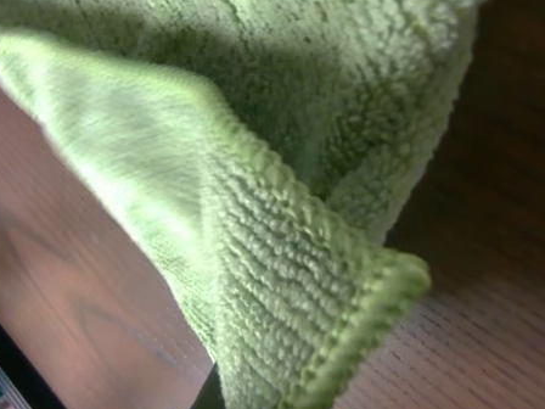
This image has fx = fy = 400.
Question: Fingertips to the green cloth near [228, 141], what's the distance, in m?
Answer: 0.052 meters

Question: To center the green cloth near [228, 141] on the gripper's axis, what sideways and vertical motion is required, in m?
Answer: left: 0.005 meters, up: 0.050 meters

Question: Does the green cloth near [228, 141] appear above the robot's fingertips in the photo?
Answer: yes

